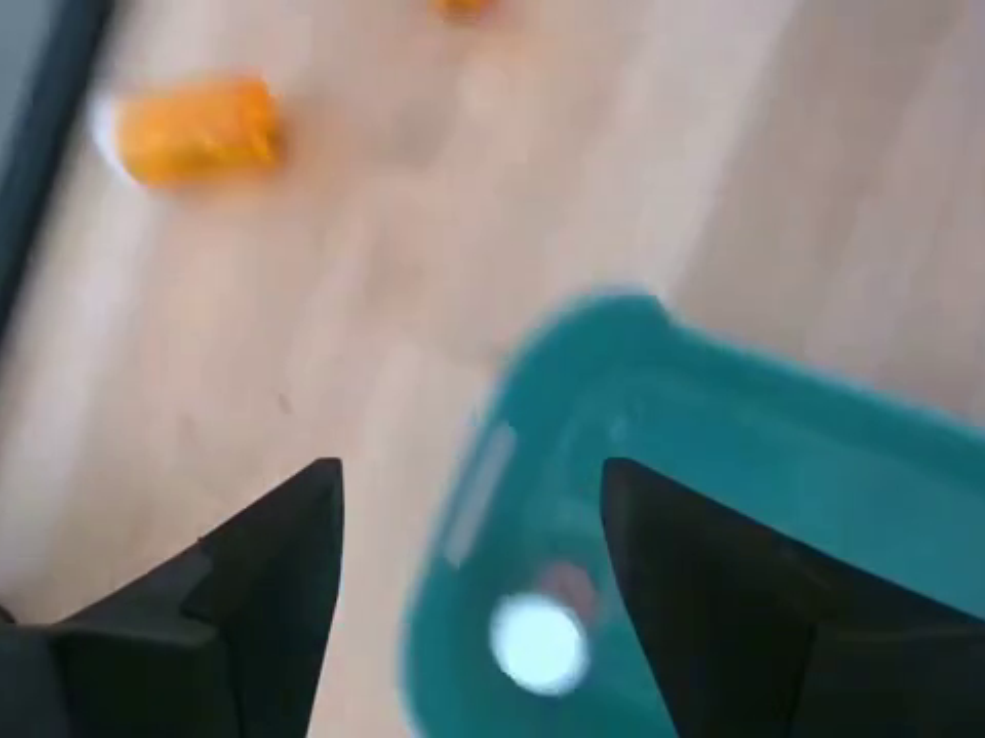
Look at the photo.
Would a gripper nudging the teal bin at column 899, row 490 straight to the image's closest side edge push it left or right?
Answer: right
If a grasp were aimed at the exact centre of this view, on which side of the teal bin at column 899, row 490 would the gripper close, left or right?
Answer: left
